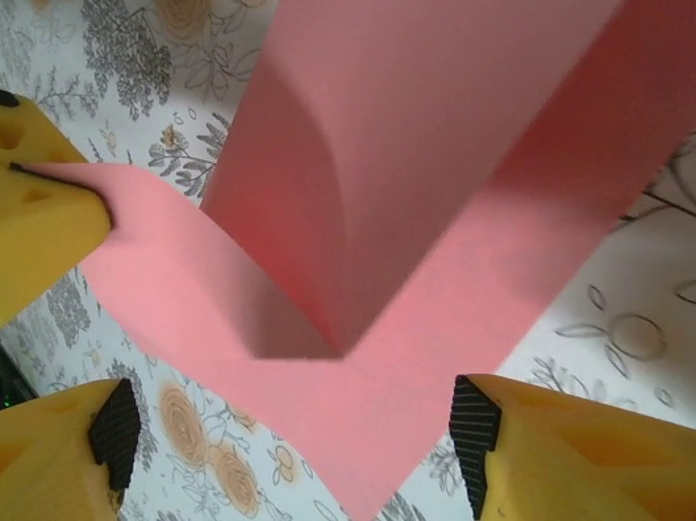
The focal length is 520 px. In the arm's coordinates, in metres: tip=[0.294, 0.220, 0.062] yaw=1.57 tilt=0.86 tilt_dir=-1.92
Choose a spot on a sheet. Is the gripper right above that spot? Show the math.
Sheet: pixel (457, 113)
Where the gripper would land: (442, 323)
Gap right in the image: about 0.003 m
Gap up in the image: about 0.051 m
Image right, in the arm's axes = (cos(yaw), sin(yaw)) = (cos(1.57), sin(1.57)) = (0.001, 1.000)
Image up, in the arm's axes = (-sin(yaw), cos(yaw)) = (-1.000, 0.001)
Move = gap right * image right + gap up * image up = 0.003 * (0.001, 1.000) + 0.051 * (-1.000, 0.001) = (-0.051, 0.003) m
New position = tip + move = (0.294, 0.220) + (-0.051, 0.003) = (0.243, 0.223) m
Distance to move = sqrt((-0.051)^2 + 0.003^2) = 0.051 m
Lined up (within 0.02 m)? 0.051 >= 0.02, so no
